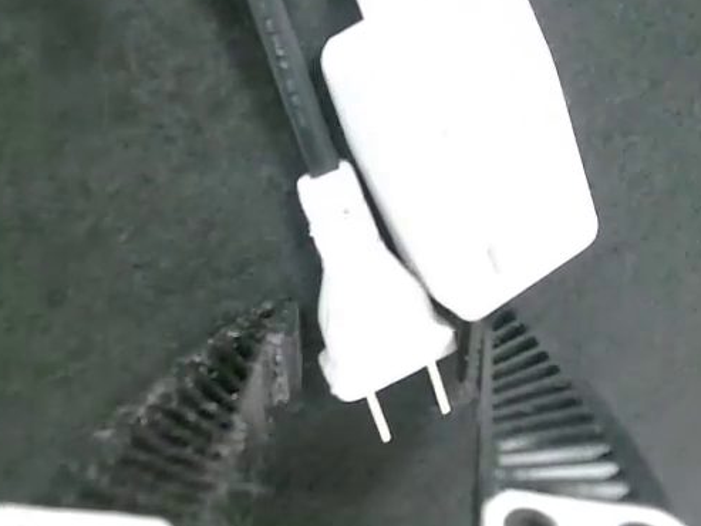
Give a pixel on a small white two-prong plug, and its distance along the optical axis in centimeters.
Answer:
[373, 312], 10.9 centimeters

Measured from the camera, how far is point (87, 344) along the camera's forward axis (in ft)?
0.348

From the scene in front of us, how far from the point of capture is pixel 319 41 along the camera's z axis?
10.3 centimetres

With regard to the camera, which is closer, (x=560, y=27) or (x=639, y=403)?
(x=560, y=27)

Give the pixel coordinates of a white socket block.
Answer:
(472,171)

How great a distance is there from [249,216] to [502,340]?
1.88 inches

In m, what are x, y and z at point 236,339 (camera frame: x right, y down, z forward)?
(-0.019, 0.013, 0.110)

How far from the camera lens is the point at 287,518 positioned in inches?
5.31

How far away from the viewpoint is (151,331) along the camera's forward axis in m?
0.109

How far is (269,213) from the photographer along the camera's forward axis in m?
0.110

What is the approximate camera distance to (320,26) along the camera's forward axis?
103mm

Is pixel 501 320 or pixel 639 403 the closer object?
pixel 501 320

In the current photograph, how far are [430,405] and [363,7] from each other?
0.084 m

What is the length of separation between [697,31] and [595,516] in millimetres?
106

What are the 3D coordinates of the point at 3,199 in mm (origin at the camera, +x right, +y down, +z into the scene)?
(-50, -9, 94)

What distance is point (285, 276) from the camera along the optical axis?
0.115 metres

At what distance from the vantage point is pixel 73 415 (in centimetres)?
10.9

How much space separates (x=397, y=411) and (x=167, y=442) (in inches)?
2.26

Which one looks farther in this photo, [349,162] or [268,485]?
[268,485]
